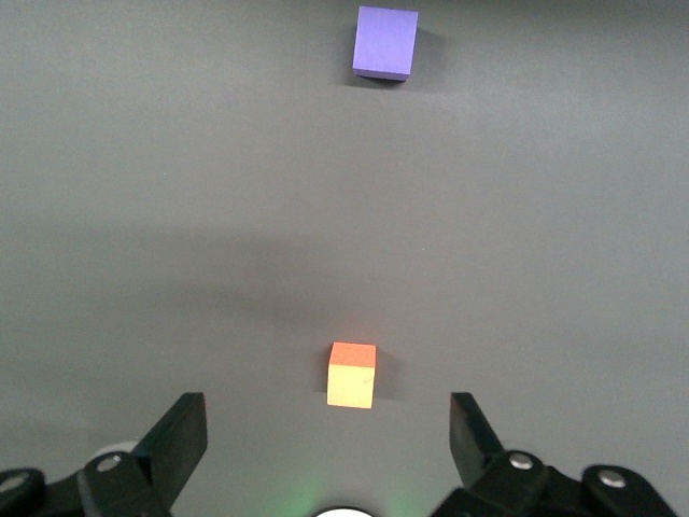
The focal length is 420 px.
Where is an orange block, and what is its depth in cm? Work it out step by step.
Location: (352, 360)
Endpoints: (349, 406), (353, 343)
Apparent span = √((353 - 349)² + (406 - 343)²) = 63 px
Actual span ≈ 8.3 cm
Depth = focal length × actual span / apparent span = 420 × 8.3 / 63 = 55.3 cm
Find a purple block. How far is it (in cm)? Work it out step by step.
Location: (385, 31)
Endpoints: (355, 40), (414, 46)
Apparent span = √((414 - 355)² + (46 - 40)²) = 59 px
Actual span ≈ 6.1 cm
Depth = focal length × actual span / apparent span = 420 × 6.1 / 59 = 43.4 cm
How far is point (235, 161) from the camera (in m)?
0.534
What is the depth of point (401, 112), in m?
0.503
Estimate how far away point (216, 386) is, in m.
0.632
